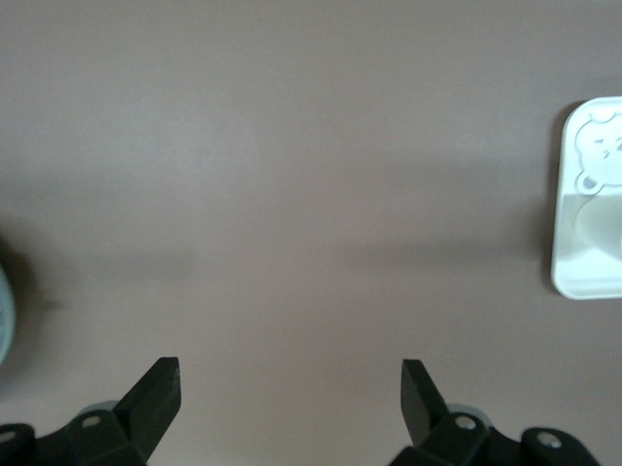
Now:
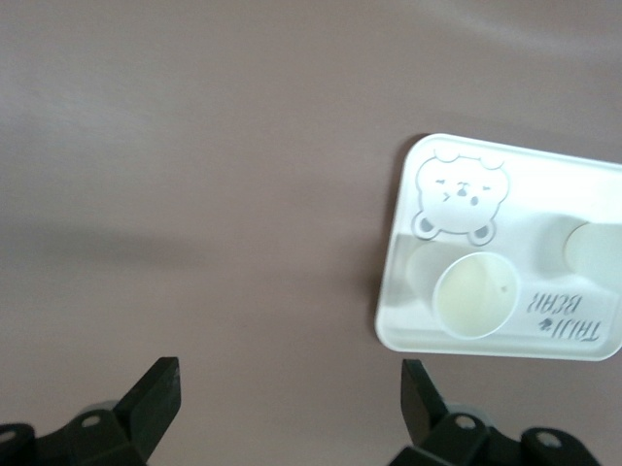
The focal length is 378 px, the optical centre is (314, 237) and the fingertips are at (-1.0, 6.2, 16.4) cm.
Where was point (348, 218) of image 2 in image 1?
[516, 189]
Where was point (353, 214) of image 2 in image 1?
[519, 184]
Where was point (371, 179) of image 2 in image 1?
[531, 151]
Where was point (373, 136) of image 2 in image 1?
[531, 113]
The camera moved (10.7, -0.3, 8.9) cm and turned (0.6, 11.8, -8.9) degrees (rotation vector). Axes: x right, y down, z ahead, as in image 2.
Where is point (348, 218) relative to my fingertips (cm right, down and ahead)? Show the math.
In image 1: (516, 189)
Lens distortion: small
Without the rotation = (516, 189) rotated by (-0.6, -11.8, 8.9) degrees = (429, 220)
Parallax in x = 429 - 348 = 81 px
Pixels from centre = 429 - 314 = 115 px
Depth = (focal length · move right - pixels from centre · move ahead) / parallax = (378 · 10.7 - 115 · 8.9) / 81 = (4044.6 - 1023.5) / 81 = 3021.1 / 81 = 37.3 cm
Right of the camera = (x - centre x) · depth / focal length = (348 - 314) · 37.3 / 378 = 3.4 cm
Down from the camera = (y - centre y) · depth / focal length = (218 - 237) · 37.3 / 378 = -1.9 cm
Offset = (right, down, depth) - fingertips = (3.4, -1.9, 37.3) - (-1.0, 6.2, 16.4) = (4.4, -8.1, 20.9) cm
Between the fingers? no
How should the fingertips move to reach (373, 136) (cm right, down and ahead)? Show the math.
In image 1: (531, 113)
Lens distortion: small
Without the rotation = (531, 113) rotated by (-0.6, -11.8, 8.9) degrees = (451, 155)
Parallax in x = 451 - 373 = 78 px
Pixels from centre = 451 - 314 = 137 px
Depth = (focal length · move right - pixels from centre · move ahead) / parallax = (378 · 10.7 - 137 · 8.9) / 78 = (4044.6 - 1219.3) / 78 = 2825.3 / 78 = 36.2 cm
Right of the camera = (x - centre x) · depth / focal length = (373 - 314) · 36.2 / 378 = 5.7 cm
Down from the camera = (y - centre y) · depth / focal length = (136 - 237) · 36.2 / 378 = -9.7 cm
Offset = (right, down, depth) - fingertips = (5.7, -9.7, 36.2) - (-1.0, 6.2, 16.4) = (6.7, -15.9, 19.8) cm
Between the fingers? no
